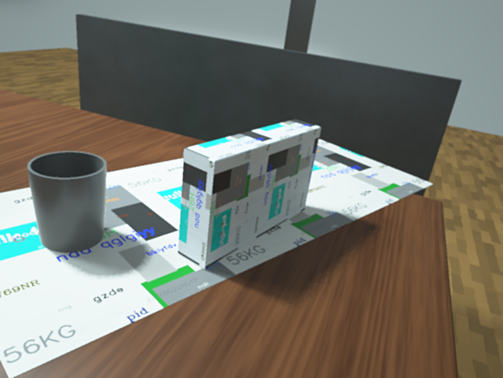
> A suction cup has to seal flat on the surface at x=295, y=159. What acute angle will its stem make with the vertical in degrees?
90
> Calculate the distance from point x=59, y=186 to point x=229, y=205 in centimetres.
12.1
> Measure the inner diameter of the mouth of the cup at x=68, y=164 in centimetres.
5.0
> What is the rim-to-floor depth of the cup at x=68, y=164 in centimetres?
6.1
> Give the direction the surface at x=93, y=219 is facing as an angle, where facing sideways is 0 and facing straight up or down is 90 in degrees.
4
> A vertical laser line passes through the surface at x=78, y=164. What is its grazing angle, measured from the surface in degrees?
2
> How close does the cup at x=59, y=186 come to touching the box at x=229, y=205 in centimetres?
6.0
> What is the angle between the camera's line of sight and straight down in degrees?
65
